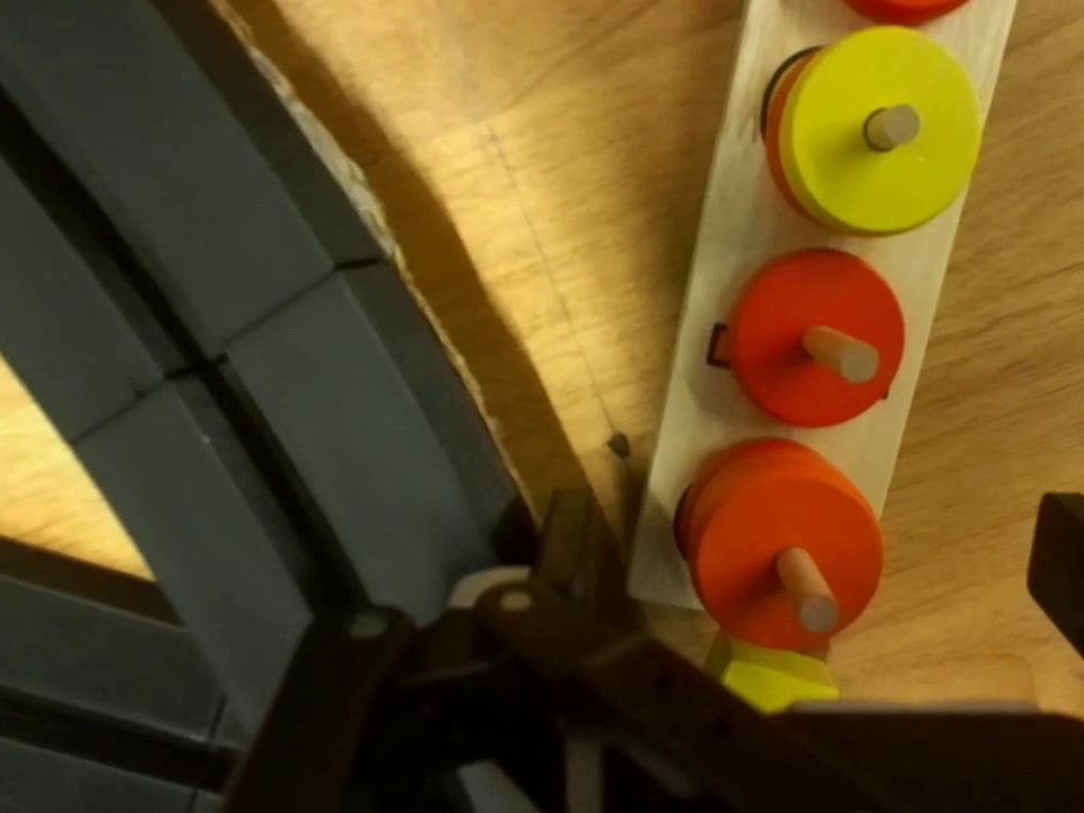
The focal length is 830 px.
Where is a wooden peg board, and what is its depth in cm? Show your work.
Location: (754, 229)
Edge pixels: (688, 289), (928, 339)
Size in pixels = √((928 - 688)² + (339 - 289)²) = 245 px
Physical size ≈ 5.4 cm
Distance from the camera = focal length · physical size / size in pixels = 830 · 5.4 / 245 = 18.3 cm
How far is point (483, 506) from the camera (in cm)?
14.7
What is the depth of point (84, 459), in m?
0.15
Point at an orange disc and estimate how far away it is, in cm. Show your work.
Location: (815, 289)
Edge pixels: (816, 250), (816, 426)
Size in pixels = 426 - 250 = 176 px
Physical size ≈ 3.6 cm
Distance from the camera = focal length · physical size / size in pixels = 830 · 3.6 / 176 = 17.0 cm
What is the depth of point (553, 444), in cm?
19.3
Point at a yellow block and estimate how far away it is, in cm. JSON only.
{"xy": [775, 679], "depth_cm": 17.6}
